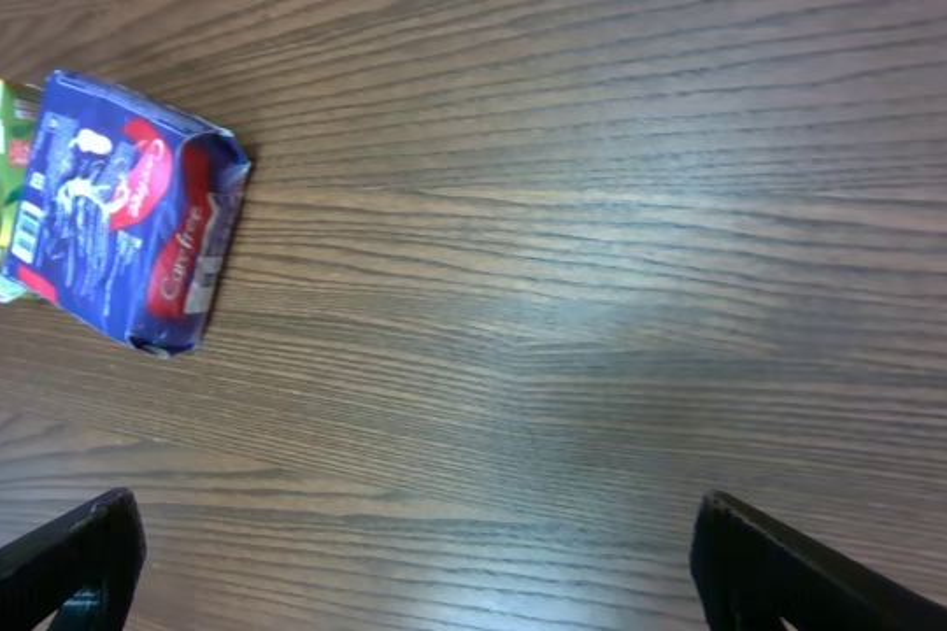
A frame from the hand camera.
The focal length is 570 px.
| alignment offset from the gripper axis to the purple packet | left 5.7 inches, then up 0.6 inches |
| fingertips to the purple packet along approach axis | 8.7 inches |
